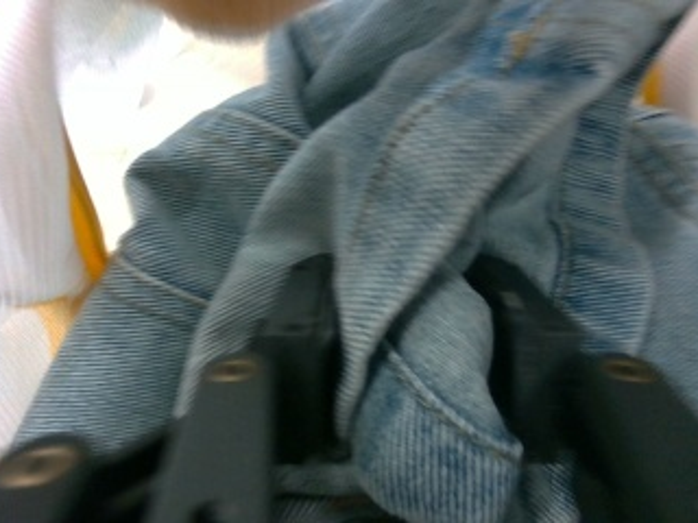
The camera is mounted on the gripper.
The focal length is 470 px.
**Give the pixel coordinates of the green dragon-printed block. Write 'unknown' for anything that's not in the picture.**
unknown

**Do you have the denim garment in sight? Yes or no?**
Yes

